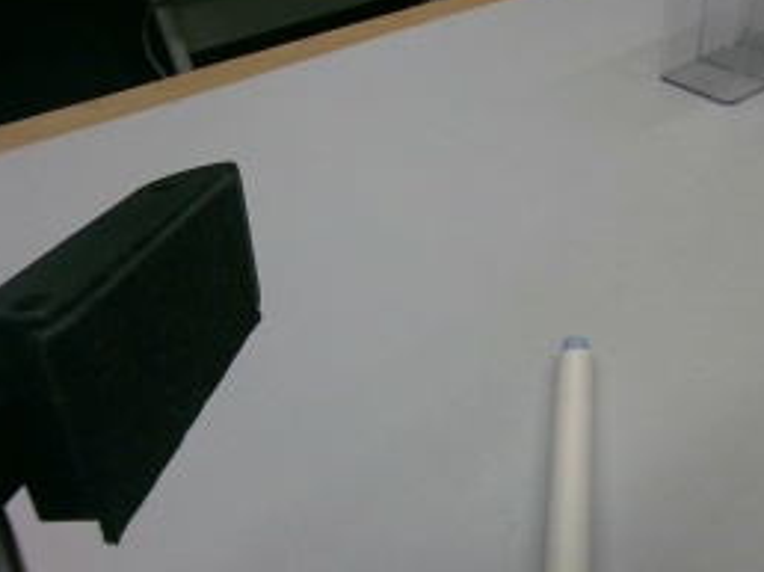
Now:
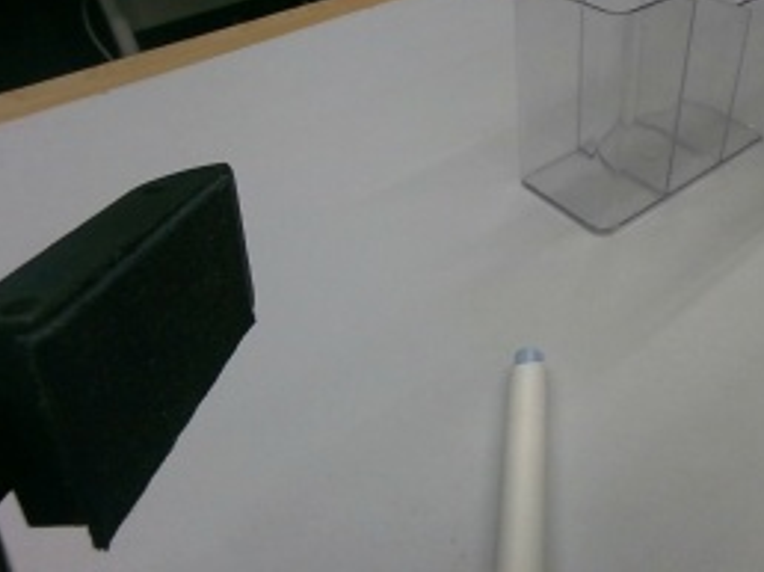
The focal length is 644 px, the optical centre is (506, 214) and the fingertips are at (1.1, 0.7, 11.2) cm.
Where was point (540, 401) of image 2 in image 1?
[586, 390]
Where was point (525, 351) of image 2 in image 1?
[572, 339]
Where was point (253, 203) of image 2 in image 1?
[305, 203]
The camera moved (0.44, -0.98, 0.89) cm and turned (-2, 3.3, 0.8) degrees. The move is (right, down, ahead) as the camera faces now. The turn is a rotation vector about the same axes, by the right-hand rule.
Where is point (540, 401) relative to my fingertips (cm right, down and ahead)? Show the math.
Same point in image 1: (586, 390)
Lens distortion: small
Without the rotation = (586, 390) rotated by (2, -3.3, -0.8) degrees = (550, 364)
Shift in y = 364 - 401 = -37 px
Pixels from centre = 364 - 214 = 150 px
Depth = (focal length × move down - pixels from centre × move ahead) / shift = (644 × (-0.98) - 150 × 0.89) / (-37) = (-631.12 - 133.5) / (-37) = -764.62 / (-37) = 20.7 cm
Right of the camera = (x - centre x) × depth / focal length = (540 - 506) × 20.7 / 644 = 1.1 cm
Down from the camera = (y - centre y) × depth / focal length = (401 - 214) × 20.7 / 644 = 6.0 cm
Offset = (right, down, depth) - fingertips = (1.1, 6.0, 20.7) - (1.1, 0.7, 11.2) = (0.0, 5.3, 9.5) cm
Would the fingertips close on that exact spot? no
